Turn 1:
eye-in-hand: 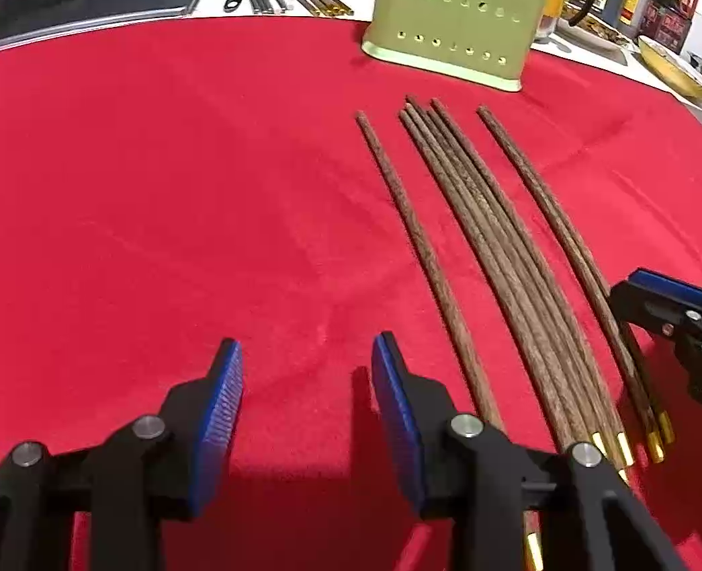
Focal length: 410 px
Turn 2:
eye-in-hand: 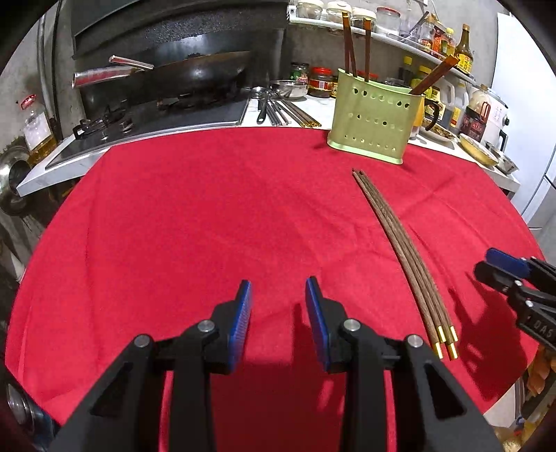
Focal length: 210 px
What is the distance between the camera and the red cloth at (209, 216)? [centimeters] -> 21.5 cm
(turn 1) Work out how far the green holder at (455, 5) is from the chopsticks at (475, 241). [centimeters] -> 19.9 cm
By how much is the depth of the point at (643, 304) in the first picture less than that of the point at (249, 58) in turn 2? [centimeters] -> 25.6 cm
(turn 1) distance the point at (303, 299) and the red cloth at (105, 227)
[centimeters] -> 9.9 cm
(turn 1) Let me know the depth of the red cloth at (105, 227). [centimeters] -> 16.6 cm
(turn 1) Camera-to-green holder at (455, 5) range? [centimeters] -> 25.5 cm
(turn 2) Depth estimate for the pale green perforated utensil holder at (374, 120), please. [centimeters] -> 27.5 cm
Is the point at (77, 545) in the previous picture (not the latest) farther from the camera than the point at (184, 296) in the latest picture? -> no
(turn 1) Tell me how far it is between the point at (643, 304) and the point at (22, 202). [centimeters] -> 31.3 cm
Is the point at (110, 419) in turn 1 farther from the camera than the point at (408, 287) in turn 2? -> no
